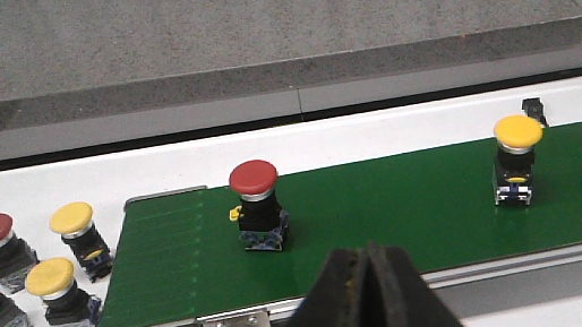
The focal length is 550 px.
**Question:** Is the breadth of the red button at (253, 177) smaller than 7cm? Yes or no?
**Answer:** yes

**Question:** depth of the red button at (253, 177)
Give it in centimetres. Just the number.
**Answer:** 43.5

